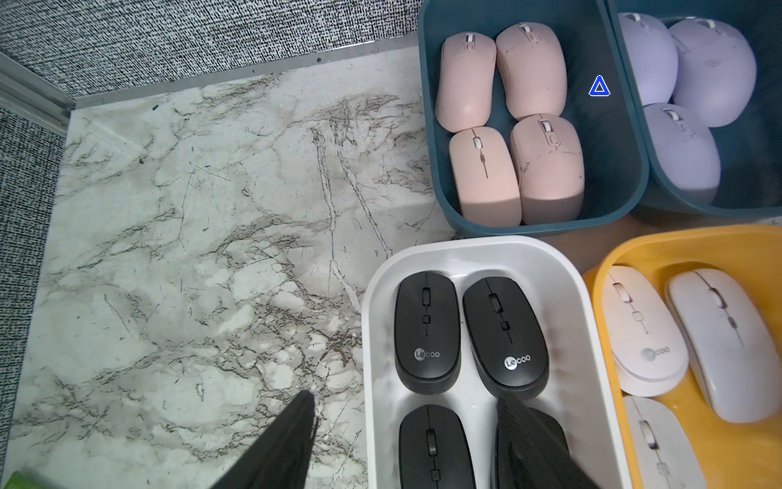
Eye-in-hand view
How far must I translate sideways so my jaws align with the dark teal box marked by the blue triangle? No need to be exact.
0.17 metres to the right.
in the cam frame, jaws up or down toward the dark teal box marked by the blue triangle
Up.
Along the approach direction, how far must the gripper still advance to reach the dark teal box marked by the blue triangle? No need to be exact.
0.21 metres.
